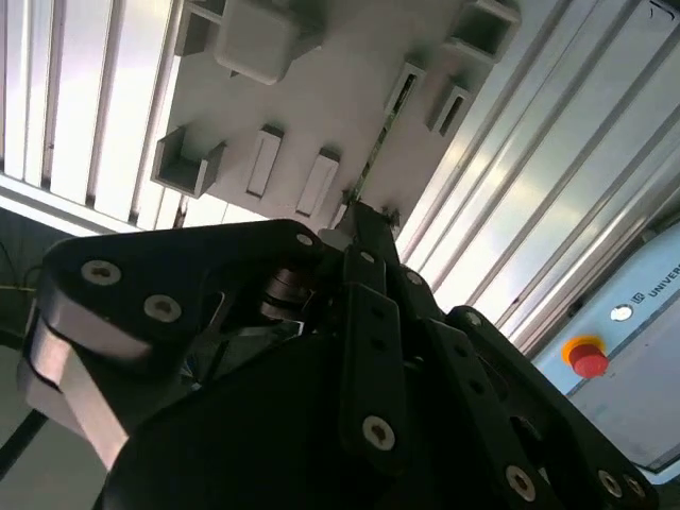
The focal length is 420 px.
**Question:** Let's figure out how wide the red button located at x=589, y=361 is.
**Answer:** 0.034 meters.

